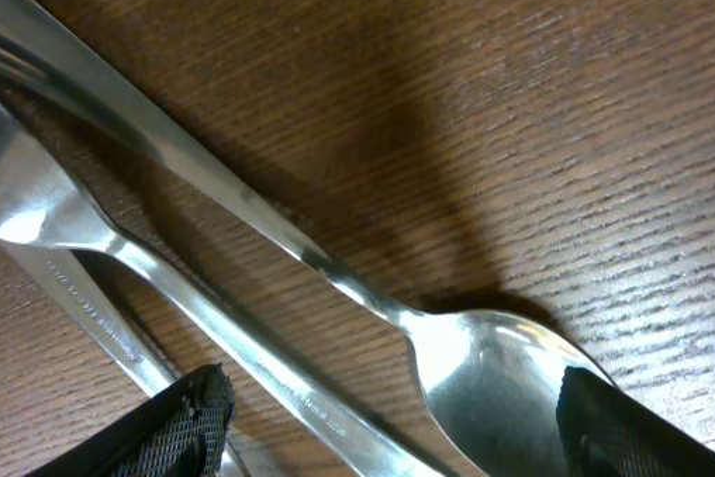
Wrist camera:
To slide the metal utensil handle at pixel (375, 456) toward the knife at pixel (52, 266), which way should I push it, left or right, from the camera's view? Left
From the viewpoint of someone looking back toward the camera, is the metal utensil handle at pixel (375, 456) left of the knife at pixel (52, 266)? Yes
To drag a selection box from the center of the metal utensil handle at pixel (375, 456) to the center of the knife at pixel (52, 266) in top-origin pixel coordinates, would the y displacement be positive or negative? Negative
